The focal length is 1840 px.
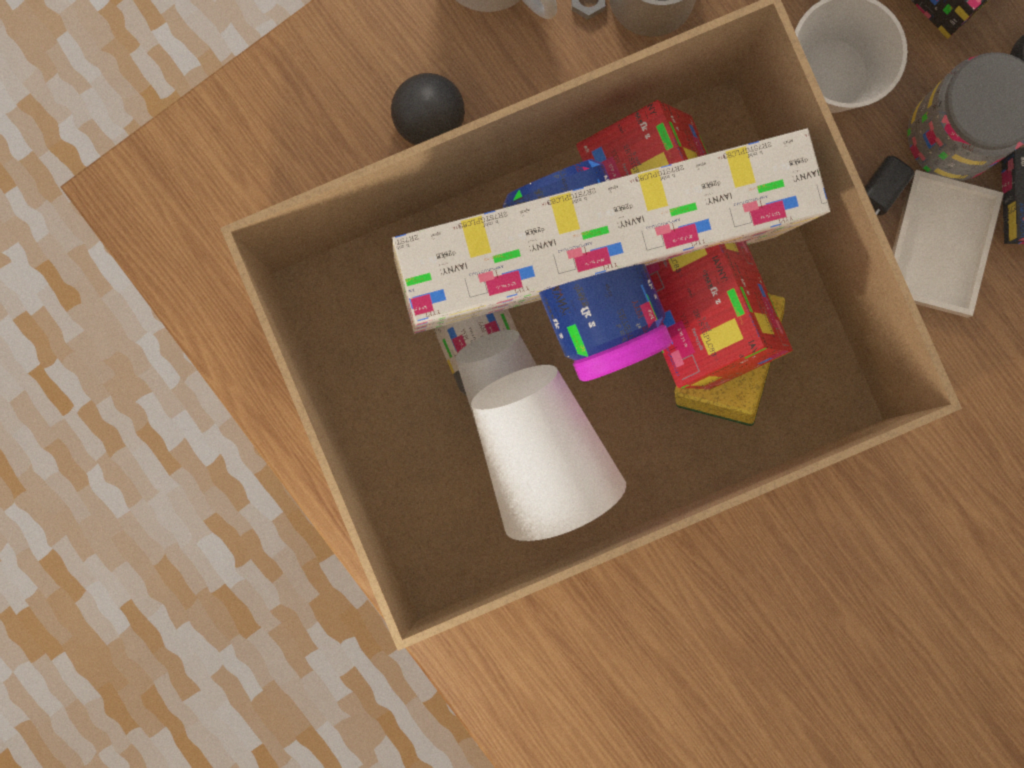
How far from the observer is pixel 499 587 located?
1.355 meters

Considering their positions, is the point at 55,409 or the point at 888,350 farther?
the point at 55,409

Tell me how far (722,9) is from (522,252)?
0.366 m

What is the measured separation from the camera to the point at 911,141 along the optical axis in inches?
55.82

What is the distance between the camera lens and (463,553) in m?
1.408

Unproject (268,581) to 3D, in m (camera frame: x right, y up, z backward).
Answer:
(-0.266, -0.216, -2.007)

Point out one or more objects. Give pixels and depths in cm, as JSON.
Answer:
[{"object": "ball", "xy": [426, 107], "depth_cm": 137.7}, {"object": "cup", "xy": [543, 455], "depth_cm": 122.3}]

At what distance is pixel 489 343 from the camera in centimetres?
131.8

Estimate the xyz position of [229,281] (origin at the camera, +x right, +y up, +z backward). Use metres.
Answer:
(-0.219, 0.080, -1.425)

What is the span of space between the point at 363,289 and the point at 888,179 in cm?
41.1

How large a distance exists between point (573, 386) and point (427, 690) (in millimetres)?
684

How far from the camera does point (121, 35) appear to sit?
2046mm

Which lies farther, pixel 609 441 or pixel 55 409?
pixel 55 409

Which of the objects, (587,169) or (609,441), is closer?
(587,169)

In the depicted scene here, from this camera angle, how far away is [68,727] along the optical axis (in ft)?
6.548

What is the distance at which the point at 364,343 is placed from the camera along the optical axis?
4.655ft

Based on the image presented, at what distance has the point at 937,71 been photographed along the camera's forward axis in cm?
143.7

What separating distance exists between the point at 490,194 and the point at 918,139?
330mm
